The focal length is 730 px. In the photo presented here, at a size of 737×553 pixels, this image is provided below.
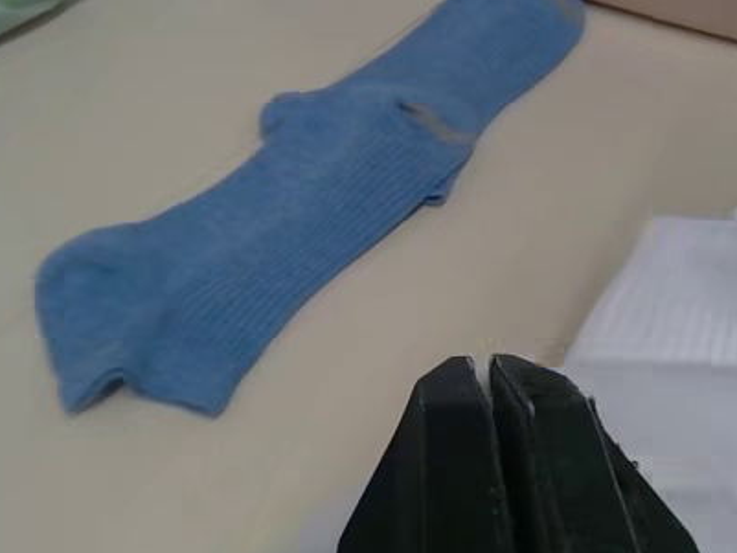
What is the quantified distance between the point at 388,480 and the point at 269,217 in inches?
9.62

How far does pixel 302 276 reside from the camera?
28.9 centimetres

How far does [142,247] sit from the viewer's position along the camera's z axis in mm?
295

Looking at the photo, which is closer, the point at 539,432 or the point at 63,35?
the point at 539,432

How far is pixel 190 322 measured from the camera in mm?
271

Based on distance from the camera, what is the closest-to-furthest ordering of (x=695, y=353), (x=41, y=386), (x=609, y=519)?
(x=609, y=519), (x=695, y=353), (x=41, y=386)

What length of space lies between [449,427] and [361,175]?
0.255 meters

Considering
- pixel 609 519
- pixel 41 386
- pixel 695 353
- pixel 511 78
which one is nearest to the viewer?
pixel 609 519

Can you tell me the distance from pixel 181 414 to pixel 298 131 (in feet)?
0.487

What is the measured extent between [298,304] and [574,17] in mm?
252

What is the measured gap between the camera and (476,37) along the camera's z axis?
1.286 feet

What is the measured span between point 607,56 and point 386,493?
0.381 meters

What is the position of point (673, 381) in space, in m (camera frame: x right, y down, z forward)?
(0.061, 0.021, 0.142)

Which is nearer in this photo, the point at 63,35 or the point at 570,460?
the point at 570,460

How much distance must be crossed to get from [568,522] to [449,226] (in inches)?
9.90

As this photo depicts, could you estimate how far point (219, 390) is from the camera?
25.5 centimetres

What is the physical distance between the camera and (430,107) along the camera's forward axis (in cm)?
34.3

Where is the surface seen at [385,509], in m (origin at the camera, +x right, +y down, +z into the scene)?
(0.002, 0.022, 0.067)

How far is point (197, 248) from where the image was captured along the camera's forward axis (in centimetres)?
29.6

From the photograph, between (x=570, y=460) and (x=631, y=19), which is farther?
(x=631, y=19)

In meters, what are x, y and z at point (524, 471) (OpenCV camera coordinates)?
(0.015, 0.019, 0.068)

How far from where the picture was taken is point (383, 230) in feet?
1.000

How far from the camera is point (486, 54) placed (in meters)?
0.385
